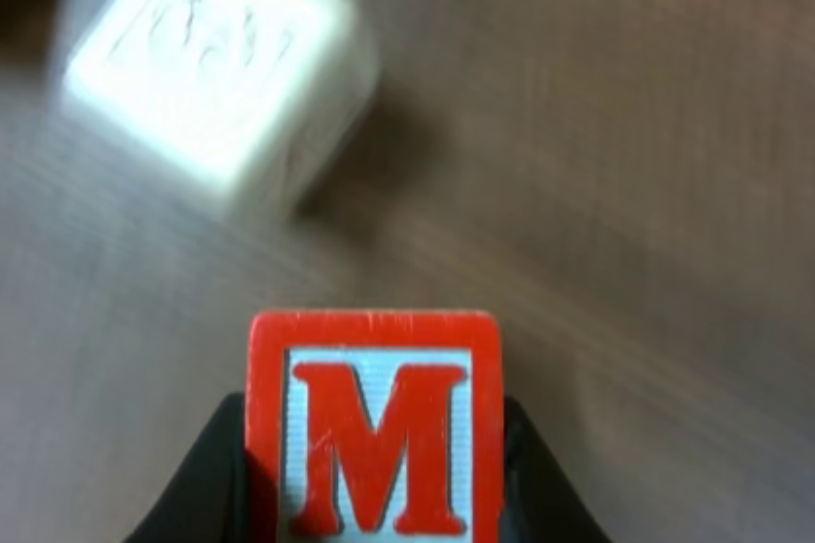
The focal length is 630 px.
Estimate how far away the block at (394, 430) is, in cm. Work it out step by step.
True size ≈ 2.7 cm
Edges: (248, 430), (502, 430)
Size in the image = 502 − 248 = 254 px
Depth = focal length × true size ÷ size in the image = 630 × 2.7 ÷ 254 = 6.7 cm
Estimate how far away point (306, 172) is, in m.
0.103
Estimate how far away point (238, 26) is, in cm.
8.2
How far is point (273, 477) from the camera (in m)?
0.066
